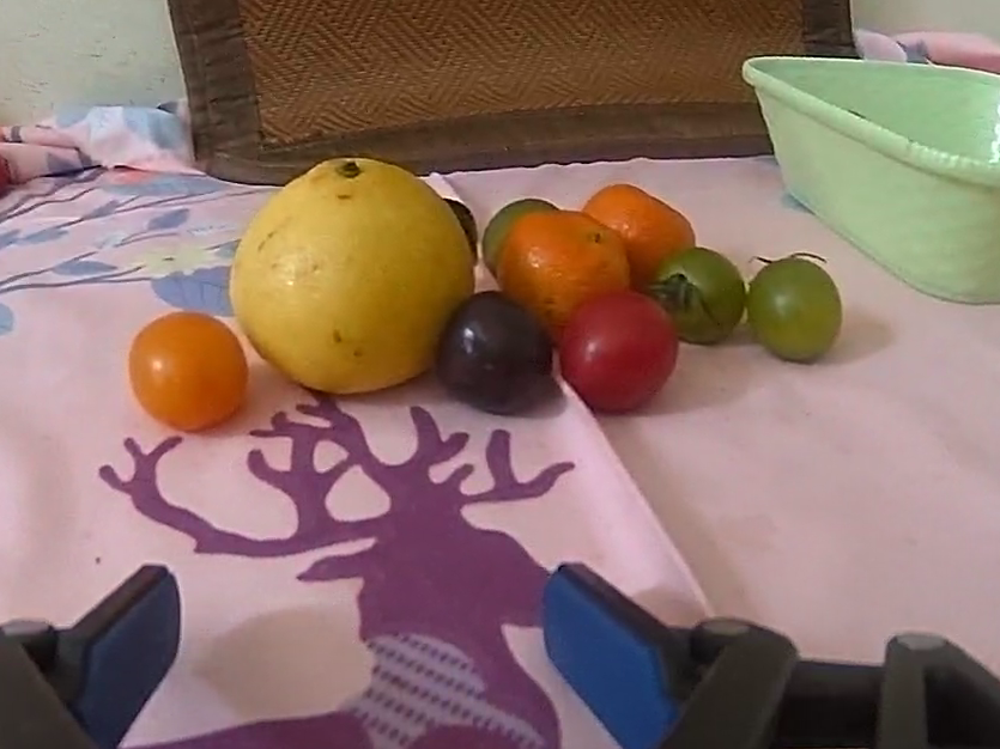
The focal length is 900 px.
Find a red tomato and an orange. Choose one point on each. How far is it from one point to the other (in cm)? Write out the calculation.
Red tomato: pixel (614, 343), depth ≈ 21.0 cm
Orange: pixel (188, 359), depth ≈ 21.9 cm
Offset across the image ≈ 10.4 cm
Depth offset = 21.9 - 21.0 = 0.9 cm
Straight-line distance = √(offset across the image² + depth offset²) = √(10.4² + 0.9²) = 10.4 cm
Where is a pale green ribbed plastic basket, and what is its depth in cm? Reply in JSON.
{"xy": [981, 187], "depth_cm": 22.2}
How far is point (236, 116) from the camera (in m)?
0.469
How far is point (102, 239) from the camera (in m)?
0.358
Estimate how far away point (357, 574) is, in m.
0.180
